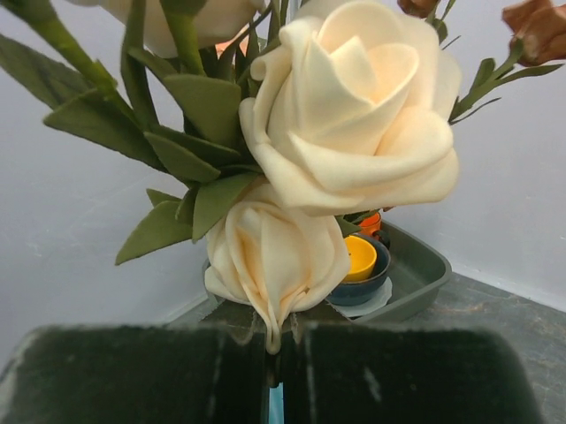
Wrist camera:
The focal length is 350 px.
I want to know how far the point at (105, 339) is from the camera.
The estimated depth of the point at (105, 339) from the camera is 3.4 centimetres.

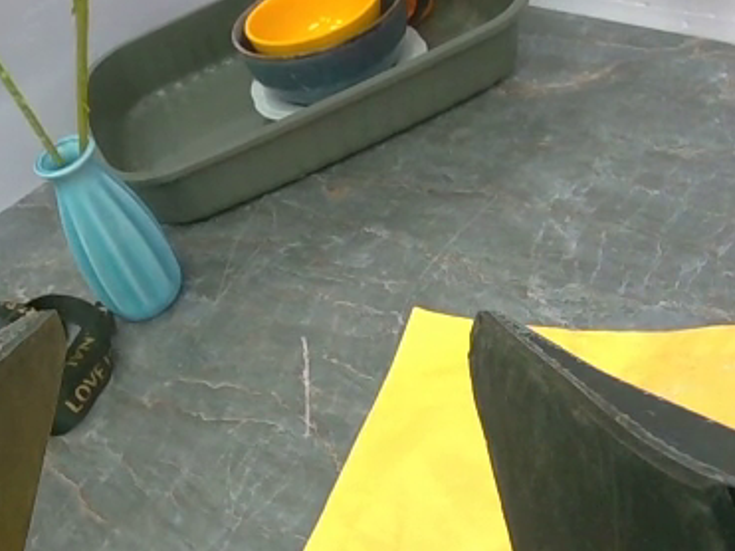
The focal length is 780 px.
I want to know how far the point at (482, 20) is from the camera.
The estimated depth of the point at (482, 20) from the camera is 64.5 centimetres.

